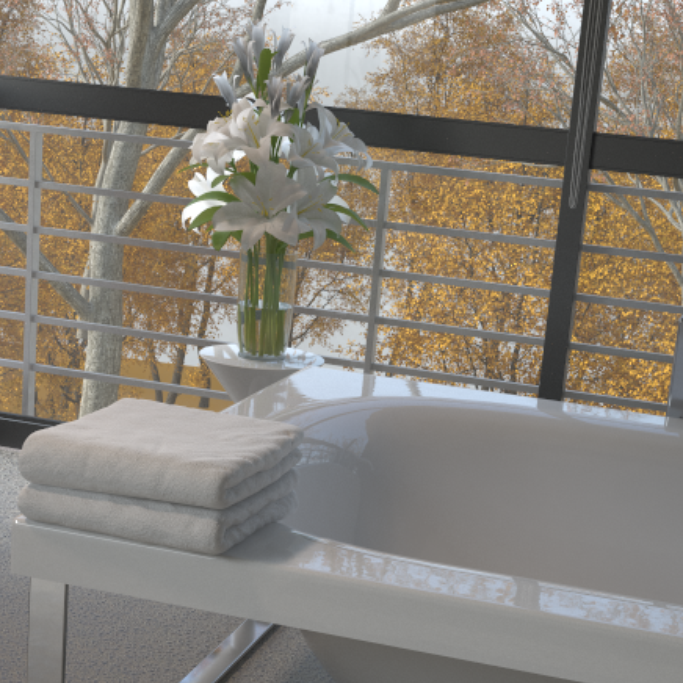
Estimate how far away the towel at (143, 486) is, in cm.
203.7
